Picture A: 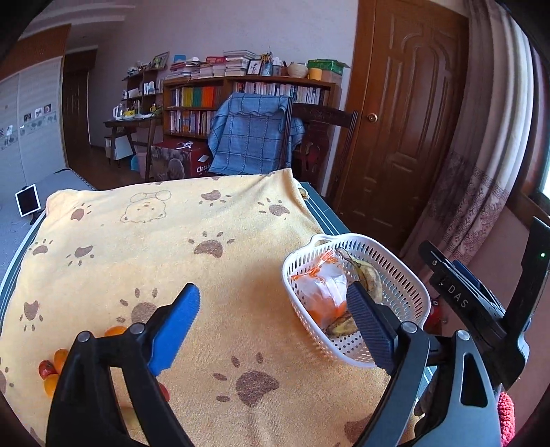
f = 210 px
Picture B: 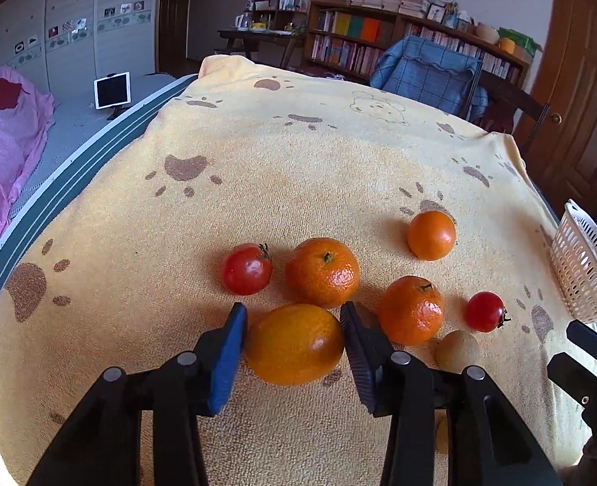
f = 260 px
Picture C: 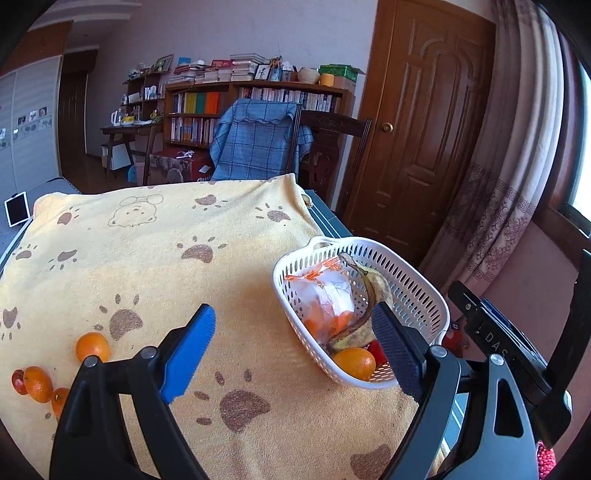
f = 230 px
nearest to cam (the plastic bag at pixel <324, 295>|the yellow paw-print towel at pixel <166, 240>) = the plastic bag
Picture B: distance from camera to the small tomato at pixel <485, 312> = 13.9 cm
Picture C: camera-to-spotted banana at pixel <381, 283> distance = 25.7 cm
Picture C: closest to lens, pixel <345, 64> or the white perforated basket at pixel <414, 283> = the white perforated basket at pixel <414, 283>
